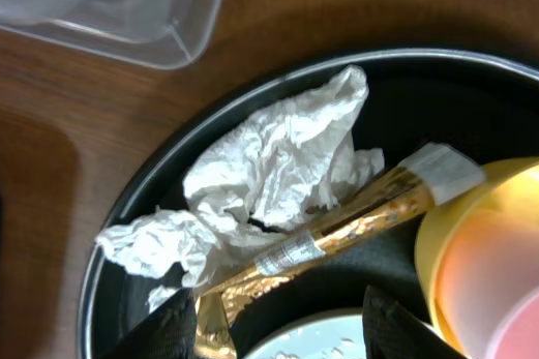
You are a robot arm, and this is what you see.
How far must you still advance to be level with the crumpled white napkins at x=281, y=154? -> 8.4 cm forward.
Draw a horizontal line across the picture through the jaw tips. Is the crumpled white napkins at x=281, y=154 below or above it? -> Above.
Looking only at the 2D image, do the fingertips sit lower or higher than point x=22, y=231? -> Lower.
